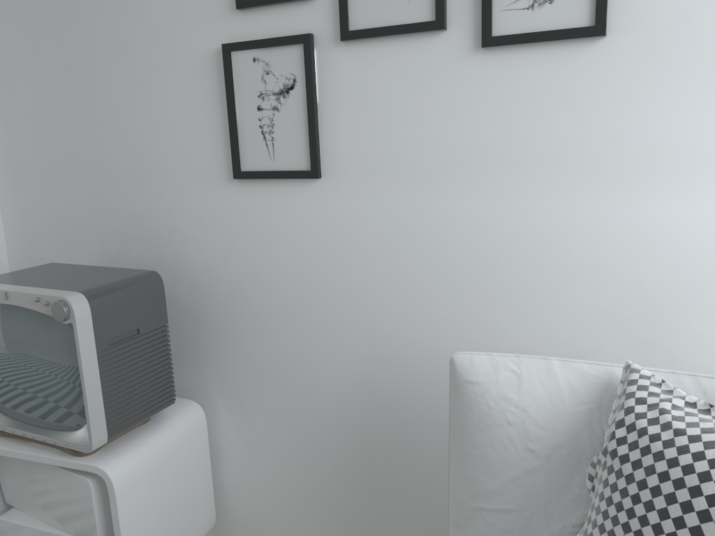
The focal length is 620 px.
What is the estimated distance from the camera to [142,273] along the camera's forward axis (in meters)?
1.46

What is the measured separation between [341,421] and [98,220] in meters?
0.87

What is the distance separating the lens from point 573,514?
942mm

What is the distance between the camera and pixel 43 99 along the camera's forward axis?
1.72 metres

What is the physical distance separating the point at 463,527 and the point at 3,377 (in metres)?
1.08

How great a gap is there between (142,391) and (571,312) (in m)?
0.97

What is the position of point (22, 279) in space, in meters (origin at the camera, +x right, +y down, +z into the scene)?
(-0.78, 0.03, 1.44)

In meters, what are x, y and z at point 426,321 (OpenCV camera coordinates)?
(0.15, 0.12, 1.35)

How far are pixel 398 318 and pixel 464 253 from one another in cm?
22

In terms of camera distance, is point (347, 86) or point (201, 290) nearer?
point (347, 86)

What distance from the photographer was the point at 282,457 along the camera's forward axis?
1.61 m

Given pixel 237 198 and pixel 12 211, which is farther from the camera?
pixel 12 211

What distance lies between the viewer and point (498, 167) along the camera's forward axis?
3.98 ft

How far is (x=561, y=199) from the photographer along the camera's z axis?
118cm

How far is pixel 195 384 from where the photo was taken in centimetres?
169

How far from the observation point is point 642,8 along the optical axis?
3.45 ft

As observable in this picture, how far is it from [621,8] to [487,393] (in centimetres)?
70

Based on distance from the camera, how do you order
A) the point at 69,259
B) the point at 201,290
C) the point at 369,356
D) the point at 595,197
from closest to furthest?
the point at 595,197
the point at 369,356
the point at 201,290
the point at 69,259

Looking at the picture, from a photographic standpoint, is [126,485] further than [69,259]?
No

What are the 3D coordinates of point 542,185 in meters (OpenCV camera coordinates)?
(0.35, -0.16, 1.18)

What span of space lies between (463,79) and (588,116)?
9.7 inches

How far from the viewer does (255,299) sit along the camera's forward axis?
5.06 feet

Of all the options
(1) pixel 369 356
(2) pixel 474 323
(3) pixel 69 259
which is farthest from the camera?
(3) pixel 69 259
